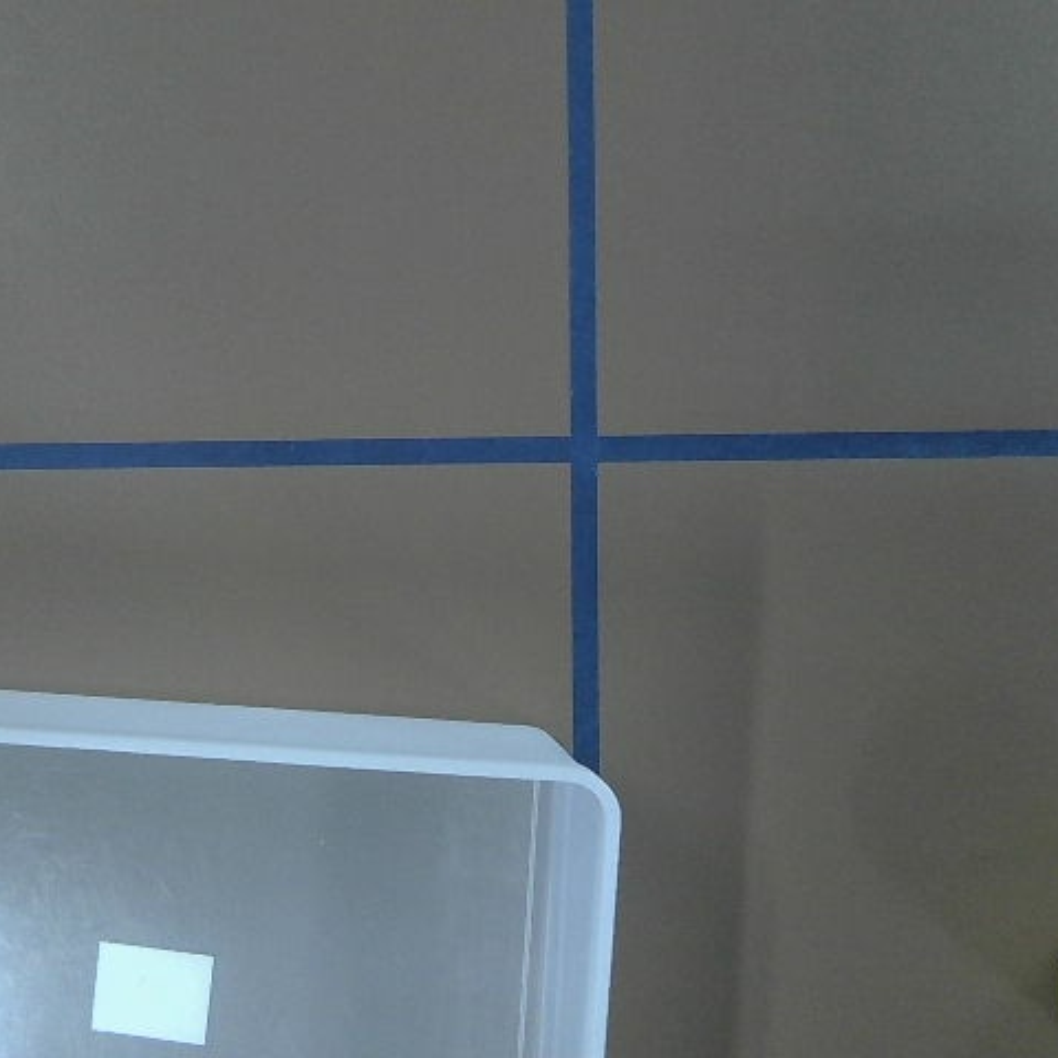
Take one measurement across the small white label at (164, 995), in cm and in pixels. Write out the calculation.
Actual span: about 4.5 cm
Edges: (96, 986), (209, 1001)
Span in pixels = sqrt((209 - 96)^2 + (1001 - 986)^2) = 114 px
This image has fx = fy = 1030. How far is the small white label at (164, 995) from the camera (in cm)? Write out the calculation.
Depth = focal length * actual span / span in pixels = 1030 * 4.5 / 114 = 40.7 cm
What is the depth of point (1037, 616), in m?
0.376
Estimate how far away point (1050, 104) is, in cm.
37.3
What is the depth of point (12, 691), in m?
0.402
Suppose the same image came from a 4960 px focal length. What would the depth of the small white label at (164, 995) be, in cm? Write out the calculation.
Depth = focal length * actual span / span in pixels = 4960 * 4.5 / 114 = 195.8 cm
